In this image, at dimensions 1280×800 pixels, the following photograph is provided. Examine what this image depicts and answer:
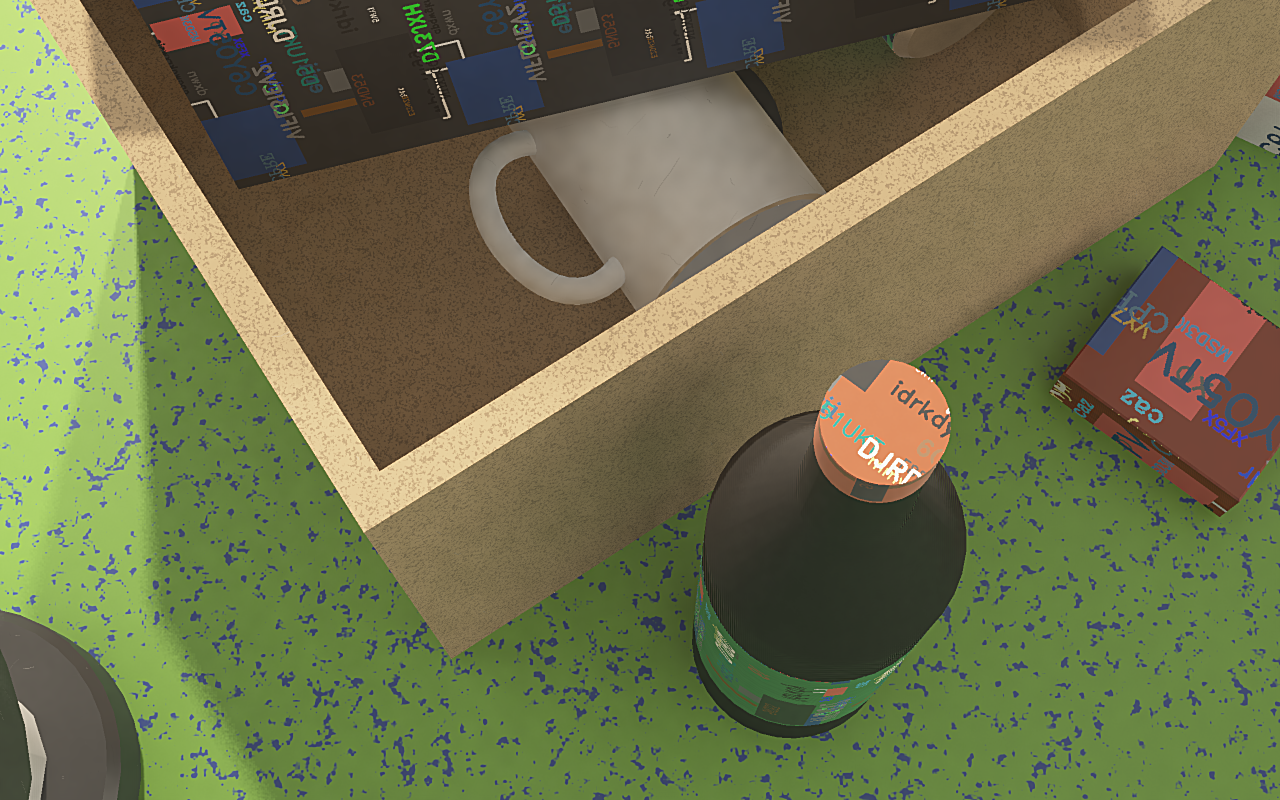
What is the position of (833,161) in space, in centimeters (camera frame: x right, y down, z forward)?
(8.2, -10.1, 75.2)

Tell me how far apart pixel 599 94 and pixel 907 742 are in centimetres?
27.3

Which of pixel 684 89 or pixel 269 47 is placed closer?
pixel 269 47

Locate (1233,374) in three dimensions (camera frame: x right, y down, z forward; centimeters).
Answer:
(23.3, -1.0, 69.8)

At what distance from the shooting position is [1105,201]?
685 mm

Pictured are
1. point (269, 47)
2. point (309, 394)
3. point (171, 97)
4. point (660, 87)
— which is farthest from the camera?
point (171, 97)

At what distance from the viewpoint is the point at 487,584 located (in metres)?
0.62

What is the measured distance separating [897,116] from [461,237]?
0.632ft

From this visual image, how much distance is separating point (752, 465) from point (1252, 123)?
354 mm

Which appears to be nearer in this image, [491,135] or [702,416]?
[702,416]

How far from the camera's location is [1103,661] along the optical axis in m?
0.69

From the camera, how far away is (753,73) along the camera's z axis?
29.05 inches

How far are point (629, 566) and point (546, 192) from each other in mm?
164

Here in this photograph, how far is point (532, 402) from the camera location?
1.622 feet

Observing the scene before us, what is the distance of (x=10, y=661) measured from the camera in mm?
660

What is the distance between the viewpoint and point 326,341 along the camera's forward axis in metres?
0.73

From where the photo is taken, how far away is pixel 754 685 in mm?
586
